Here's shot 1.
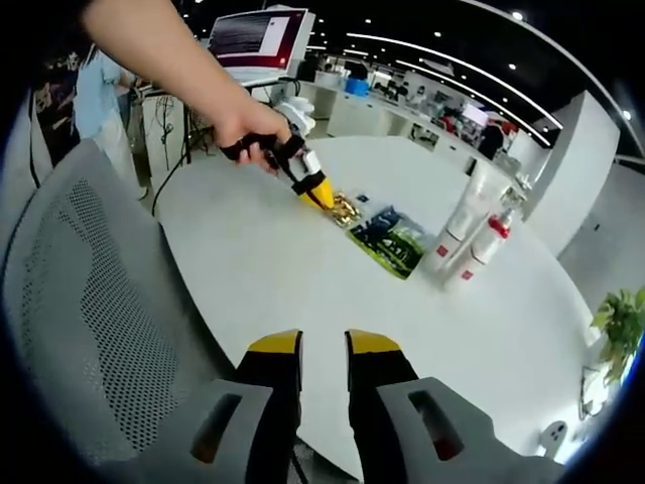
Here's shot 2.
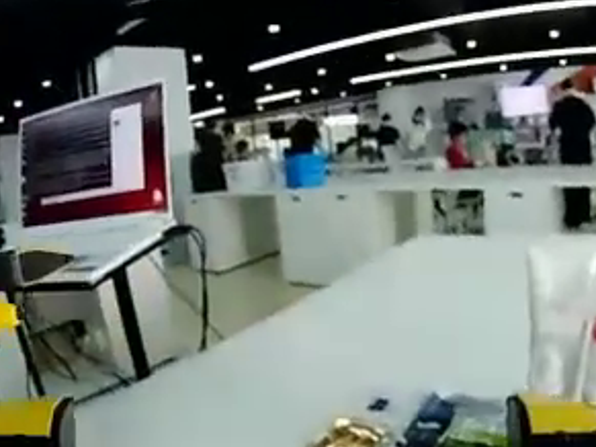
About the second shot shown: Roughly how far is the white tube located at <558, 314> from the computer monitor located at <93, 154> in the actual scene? 28.4 inches
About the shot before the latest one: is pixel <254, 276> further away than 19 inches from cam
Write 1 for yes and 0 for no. 0
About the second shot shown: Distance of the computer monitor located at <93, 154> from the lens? 27.4 inches
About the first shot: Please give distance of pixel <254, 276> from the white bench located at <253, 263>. 0.8 inches
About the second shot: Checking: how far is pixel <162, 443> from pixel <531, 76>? 221.7 inches
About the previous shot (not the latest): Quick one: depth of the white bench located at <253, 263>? 9.9 inches
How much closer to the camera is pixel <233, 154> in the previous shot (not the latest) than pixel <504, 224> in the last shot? 78.2 inches
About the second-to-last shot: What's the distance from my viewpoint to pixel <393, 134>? 107.9 inches
